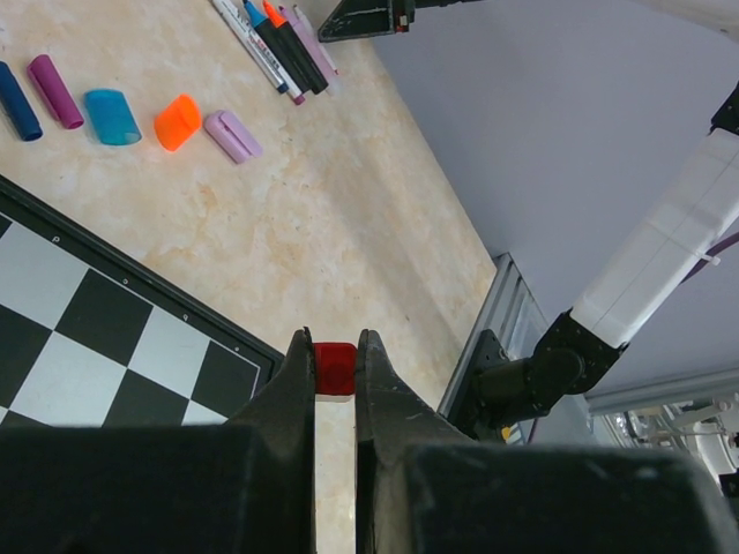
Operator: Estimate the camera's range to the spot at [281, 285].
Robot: It's about 37.7 cm away.
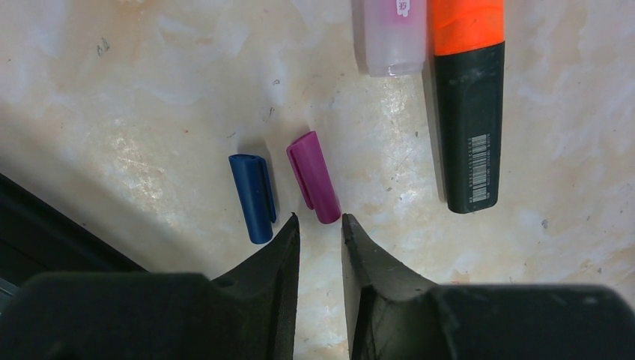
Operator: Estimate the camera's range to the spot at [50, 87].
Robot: It's about 12.4 cm away.
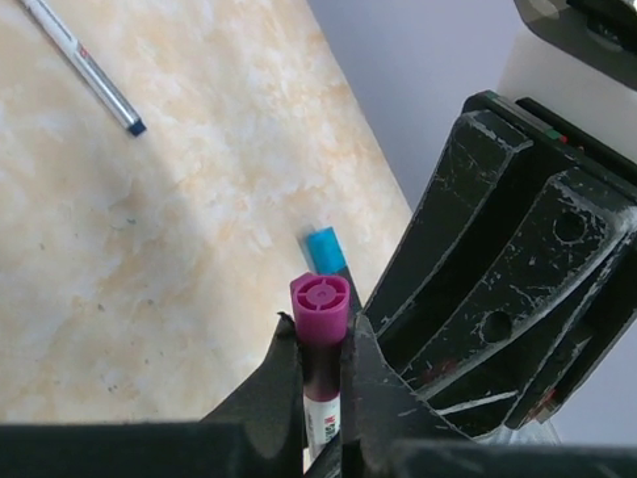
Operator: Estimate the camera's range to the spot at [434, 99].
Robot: It's about 58.1 cm away.
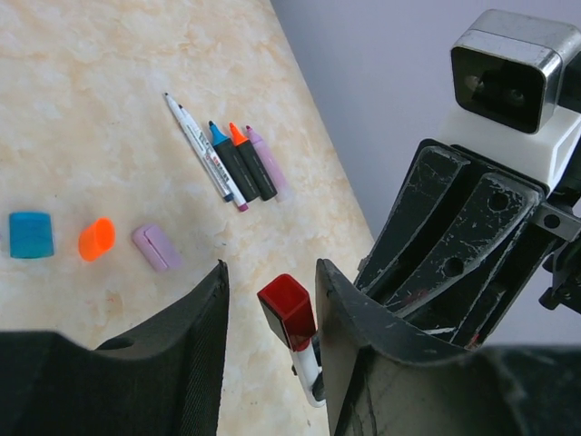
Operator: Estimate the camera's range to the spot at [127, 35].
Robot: It's about 40.1 cm away.
